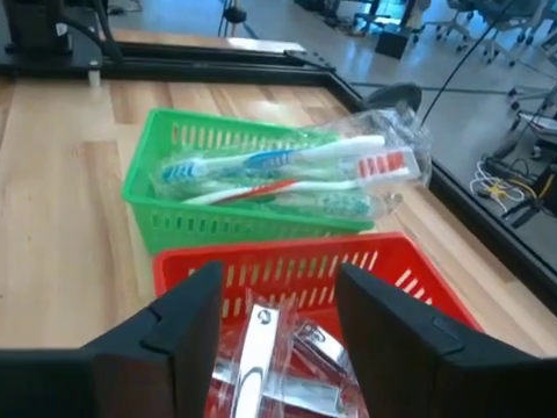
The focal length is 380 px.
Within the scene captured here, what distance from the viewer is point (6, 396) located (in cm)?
3.3

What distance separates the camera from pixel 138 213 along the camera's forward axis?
8.36 inches

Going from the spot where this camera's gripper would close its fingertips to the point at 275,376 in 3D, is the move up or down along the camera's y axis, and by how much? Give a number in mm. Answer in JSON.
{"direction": "down", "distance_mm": 65}

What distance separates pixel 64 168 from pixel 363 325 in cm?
28.6

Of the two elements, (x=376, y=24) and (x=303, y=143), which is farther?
(x=376, y=24)

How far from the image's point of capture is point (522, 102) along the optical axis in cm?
351.5

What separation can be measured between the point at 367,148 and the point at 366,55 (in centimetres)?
382.2

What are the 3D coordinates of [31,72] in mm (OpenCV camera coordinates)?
(-261, -144, 378)

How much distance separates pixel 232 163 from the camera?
0.264m

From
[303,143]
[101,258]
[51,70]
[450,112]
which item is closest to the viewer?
[101,258]

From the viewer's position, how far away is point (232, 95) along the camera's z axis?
464 mm

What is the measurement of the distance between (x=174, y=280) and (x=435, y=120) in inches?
119.41

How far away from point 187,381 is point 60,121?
1.153 ft

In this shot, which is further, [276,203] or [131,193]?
[276,203]

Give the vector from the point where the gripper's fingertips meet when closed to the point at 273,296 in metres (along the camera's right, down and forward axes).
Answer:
(-0.006, 0.032, 0.110)

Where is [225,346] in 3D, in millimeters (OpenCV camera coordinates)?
(-30, 76, 206)

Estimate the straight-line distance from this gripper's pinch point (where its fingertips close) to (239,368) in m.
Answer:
0.100

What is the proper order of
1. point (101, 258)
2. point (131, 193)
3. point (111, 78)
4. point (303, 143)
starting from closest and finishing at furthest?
point (131, 193) → point (101, 258) → point (303, 143) → point (111, 78)

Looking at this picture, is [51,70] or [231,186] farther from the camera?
[51,70]

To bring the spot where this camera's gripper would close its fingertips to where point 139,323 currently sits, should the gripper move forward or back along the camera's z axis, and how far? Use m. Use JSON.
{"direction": "back", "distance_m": 0.045}

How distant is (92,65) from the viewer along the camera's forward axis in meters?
0.390

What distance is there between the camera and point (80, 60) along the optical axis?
393mm

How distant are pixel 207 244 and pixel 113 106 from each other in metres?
0.233

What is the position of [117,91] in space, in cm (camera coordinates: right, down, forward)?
(-18.0, -13.2, 40.9)

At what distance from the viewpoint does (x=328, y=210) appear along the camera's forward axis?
23.3 centimetres

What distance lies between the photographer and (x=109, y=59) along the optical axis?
0.421m

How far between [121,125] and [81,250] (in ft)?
0.536
